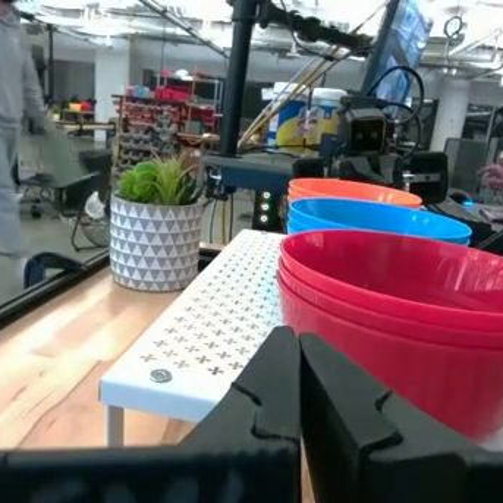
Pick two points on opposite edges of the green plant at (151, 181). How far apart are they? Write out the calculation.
Physical span: about 10.7 cm
Edge pixels: (120, 181), (195, 181)
Span in the image = 195 - 120 = 75 px
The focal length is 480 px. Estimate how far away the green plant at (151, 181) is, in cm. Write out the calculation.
Depth = focal length * physical span / span in the image = 480 * 10.7 / 75 = 68.5 cm
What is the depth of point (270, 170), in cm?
116.0
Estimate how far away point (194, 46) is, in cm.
467.3
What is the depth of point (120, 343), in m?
0.421
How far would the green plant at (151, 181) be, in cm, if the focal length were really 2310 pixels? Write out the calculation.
Depth = focal length * physical span / span in the image = 2310 * 10.7 / 75 = 329.6 cm
